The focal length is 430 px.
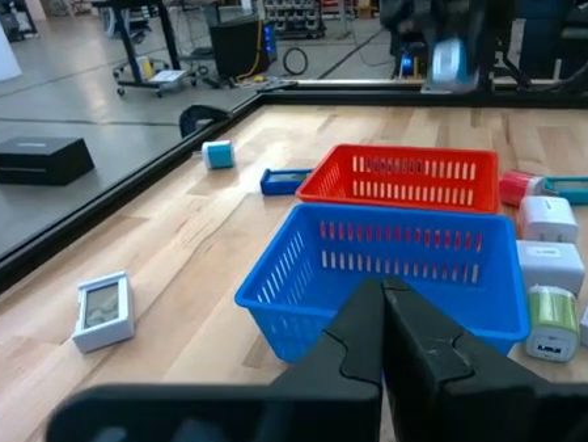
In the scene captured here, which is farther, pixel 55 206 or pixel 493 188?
pixel 55 206

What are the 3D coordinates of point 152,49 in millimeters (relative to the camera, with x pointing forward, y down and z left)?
(5408, -2113, 1719)

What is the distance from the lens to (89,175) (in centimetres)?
290.7

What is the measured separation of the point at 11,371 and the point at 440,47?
445 millimetres

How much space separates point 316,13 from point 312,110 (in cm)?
536.8

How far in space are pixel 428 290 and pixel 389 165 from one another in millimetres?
143

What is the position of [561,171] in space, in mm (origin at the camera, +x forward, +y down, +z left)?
(434, -55, -293)

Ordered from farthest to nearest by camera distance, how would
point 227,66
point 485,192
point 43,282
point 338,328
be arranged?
point 227,66, point 43,282, point 485,192, point 338,328

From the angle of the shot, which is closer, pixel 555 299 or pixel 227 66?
pixel 555 299

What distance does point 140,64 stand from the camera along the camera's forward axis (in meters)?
4.665

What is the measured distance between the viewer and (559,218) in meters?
0.312

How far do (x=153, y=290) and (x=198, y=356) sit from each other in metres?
0.088

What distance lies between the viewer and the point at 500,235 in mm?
267

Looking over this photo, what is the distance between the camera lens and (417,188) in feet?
1.308

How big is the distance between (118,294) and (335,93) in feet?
1.736

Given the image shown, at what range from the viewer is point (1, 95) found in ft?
16.498

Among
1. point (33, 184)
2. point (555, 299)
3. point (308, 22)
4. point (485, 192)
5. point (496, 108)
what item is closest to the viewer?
point (555, 299)

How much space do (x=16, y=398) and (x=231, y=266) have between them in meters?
0.161

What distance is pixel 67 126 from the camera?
3827 mm

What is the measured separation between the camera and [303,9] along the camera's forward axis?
214.33 inches

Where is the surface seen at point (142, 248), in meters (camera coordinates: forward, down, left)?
(0.407, 0.025, 0.138)

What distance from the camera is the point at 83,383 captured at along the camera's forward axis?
0.278 meters

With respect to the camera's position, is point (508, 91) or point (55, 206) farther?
point (55, 206)
